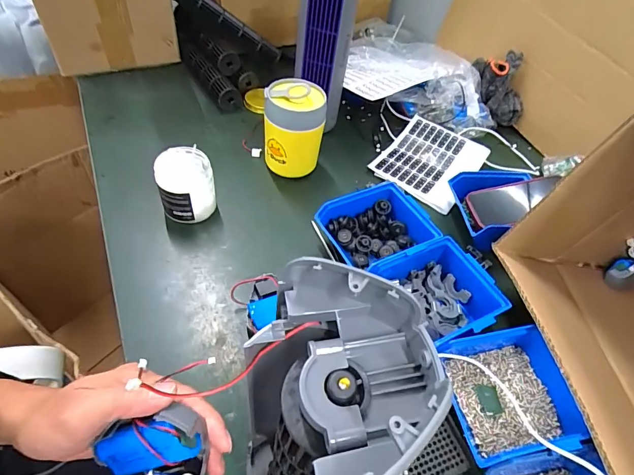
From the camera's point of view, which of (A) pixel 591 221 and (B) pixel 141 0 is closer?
(A) pixel 591 221

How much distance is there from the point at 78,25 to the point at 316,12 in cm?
42.8

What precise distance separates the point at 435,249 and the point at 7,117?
1283 mm

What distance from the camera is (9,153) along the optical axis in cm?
113.9

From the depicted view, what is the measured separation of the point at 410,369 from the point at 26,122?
1381mm

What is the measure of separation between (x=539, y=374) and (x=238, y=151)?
56.5cm

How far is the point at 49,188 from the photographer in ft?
3.218

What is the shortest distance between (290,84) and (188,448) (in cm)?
50.0

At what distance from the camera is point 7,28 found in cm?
102.1

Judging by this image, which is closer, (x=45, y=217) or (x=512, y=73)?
(x=512, y=73)

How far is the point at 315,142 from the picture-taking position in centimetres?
58.8

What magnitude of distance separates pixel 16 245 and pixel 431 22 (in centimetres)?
136.8

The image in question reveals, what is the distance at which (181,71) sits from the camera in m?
0.805

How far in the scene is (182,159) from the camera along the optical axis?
537mm

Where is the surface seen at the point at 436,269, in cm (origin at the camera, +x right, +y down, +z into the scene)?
(16.2, 4.3, 51.4)

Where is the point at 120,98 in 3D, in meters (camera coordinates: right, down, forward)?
(-0.390, -0.276, 0.752)

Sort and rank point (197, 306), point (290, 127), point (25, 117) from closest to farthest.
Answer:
1. point (197, 306)
2. point (290, 127)
3. point (25, 117)

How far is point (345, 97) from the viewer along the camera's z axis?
2.604ft

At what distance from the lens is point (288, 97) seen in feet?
1.865

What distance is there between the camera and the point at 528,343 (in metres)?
0.454

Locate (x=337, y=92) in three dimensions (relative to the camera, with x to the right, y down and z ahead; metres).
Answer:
(0.035, -0.256, 0.670)

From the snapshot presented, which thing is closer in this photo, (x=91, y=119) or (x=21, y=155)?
(x=91, y=119)

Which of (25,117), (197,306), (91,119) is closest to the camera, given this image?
(197,306)
